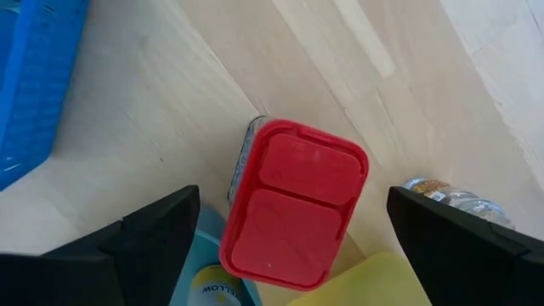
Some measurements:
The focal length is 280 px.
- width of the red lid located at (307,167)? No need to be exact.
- Approximately 5cm
